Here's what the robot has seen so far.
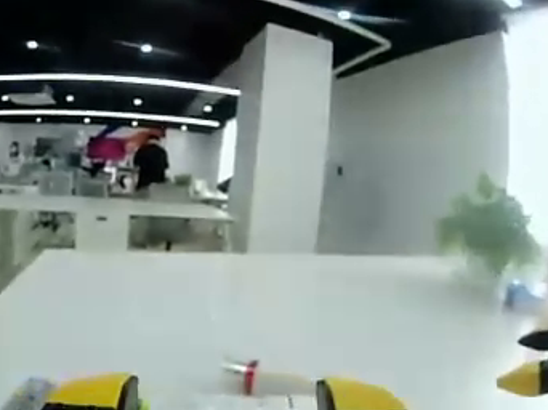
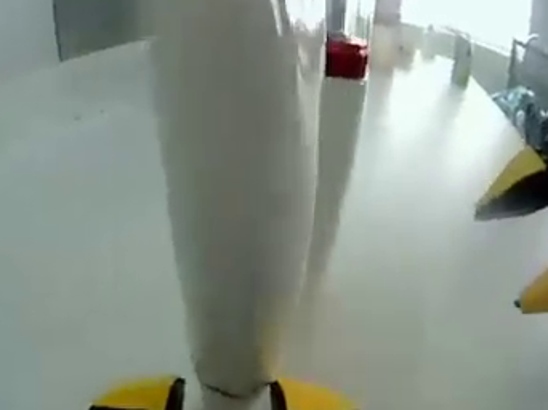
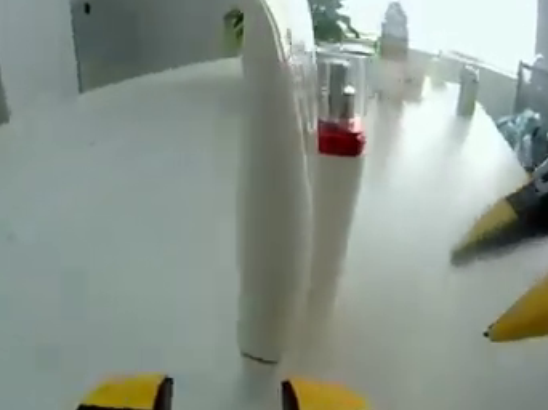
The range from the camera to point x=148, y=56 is 8.1 feet.
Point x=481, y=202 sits 1.2 feet from the camera.
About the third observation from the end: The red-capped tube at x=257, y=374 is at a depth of 1.2 feet.
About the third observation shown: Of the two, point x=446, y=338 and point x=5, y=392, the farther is point x=446, y=338.
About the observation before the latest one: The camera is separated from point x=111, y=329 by 0.5 feet.
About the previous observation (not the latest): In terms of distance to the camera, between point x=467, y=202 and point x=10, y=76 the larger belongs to point x=10, y=76.
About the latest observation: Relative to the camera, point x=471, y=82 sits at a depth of 2.6 feet.
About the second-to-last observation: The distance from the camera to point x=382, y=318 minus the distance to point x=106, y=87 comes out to -1.1 feet.
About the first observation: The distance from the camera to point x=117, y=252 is 3.3 feet.
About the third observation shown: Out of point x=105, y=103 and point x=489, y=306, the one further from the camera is point x=105, y=103.
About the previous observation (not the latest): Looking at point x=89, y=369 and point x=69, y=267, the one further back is point x=69, y=267.
